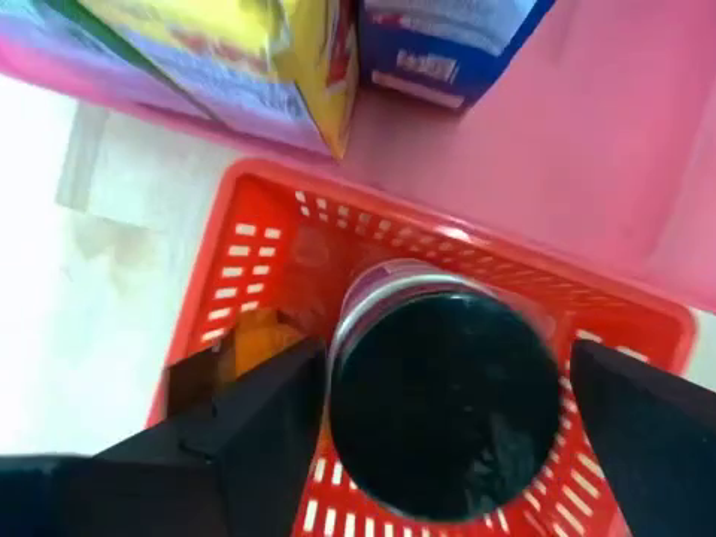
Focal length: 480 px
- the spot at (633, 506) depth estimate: 7.9 cm
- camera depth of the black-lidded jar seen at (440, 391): 8.6 cm
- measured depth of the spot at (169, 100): 13.4 cm
